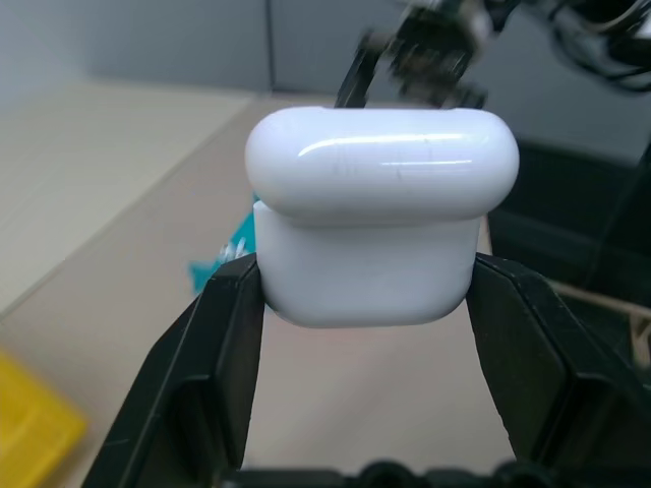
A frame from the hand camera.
* **the case at (381, 214) breadth:** 4.7 cm
